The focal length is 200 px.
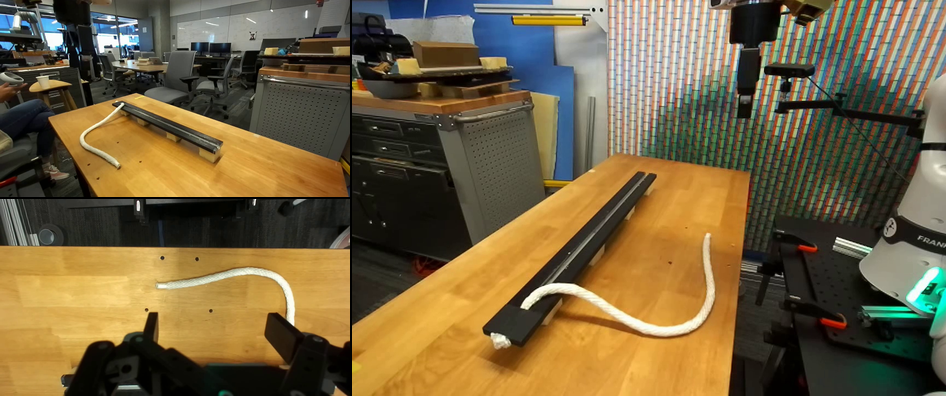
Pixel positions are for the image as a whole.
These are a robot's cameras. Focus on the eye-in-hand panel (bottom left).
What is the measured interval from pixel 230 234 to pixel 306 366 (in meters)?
1.214

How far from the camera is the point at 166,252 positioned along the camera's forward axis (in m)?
0.463

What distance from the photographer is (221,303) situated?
1.626 ft

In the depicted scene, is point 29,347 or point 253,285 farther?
point 29,347

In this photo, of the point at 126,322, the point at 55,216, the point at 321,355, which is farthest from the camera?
the point at 55,216

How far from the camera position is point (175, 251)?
18.19 inches

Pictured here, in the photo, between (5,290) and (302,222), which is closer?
(5,290)

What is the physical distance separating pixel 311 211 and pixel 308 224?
0.232 ft

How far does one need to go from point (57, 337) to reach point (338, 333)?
72.3cm

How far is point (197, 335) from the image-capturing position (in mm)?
518

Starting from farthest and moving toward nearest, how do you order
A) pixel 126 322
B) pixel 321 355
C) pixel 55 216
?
pixel 55 216, pixel 126 322, pixel 321 355

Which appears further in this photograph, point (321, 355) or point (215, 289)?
point (215, 289)

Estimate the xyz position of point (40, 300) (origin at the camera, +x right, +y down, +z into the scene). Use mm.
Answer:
(-331, 4, 490)

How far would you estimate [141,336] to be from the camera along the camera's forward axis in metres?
0.117

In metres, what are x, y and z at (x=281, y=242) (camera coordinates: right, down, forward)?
(0.637, -0.345, 1.214)

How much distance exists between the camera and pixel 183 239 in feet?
3.922

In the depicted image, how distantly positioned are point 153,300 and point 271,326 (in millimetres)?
363

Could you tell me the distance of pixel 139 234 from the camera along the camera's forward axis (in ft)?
3.878

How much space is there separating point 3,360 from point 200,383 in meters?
0.666

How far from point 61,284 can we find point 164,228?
2.668ft

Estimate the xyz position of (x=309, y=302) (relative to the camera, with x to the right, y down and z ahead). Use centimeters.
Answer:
(33.2, 0.9, 49.7)

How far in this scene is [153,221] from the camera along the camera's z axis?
1158 millimetres

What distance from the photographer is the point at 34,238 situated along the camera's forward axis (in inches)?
46.24
